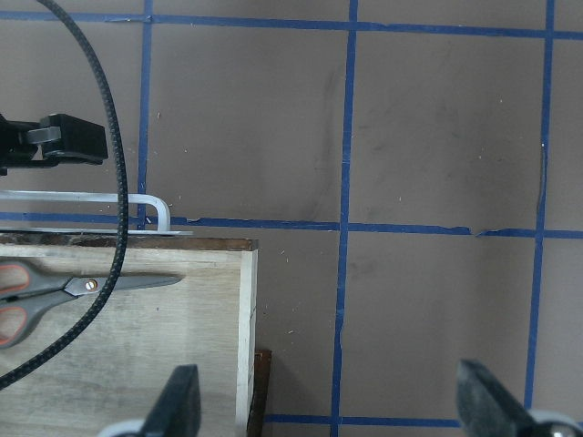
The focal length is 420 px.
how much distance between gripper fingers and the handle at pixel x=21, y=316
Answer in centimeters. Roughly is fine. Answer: 35 centimetres
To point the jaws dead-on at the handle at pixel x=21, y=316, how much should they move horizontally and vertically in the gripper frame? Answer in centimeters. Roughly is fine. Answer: 26 centimetres to the left, 5 centimetres down
